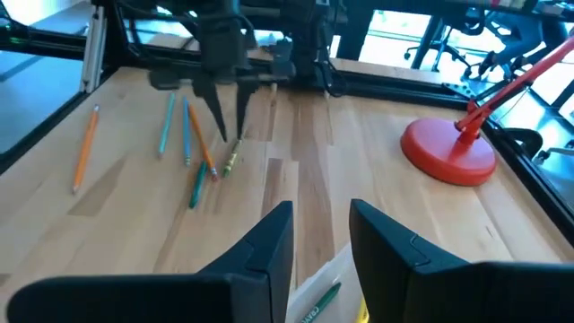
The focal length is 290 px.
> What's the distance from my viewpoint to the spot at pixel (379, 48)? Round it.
Depth: 303 cm.
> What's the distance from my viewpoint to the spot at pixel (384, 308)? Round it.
Depth: 7 cm.
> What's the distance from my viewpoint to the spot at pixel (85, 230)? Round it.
Depth: 31 cm.
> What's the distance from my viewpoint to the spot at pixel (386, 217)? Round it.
Depth: 9 cm.
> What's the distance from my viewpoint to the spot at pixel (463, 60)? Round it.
Depth: 307 cm.
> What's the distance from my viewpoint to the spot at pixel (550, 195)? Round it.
Depth: 43 cm.
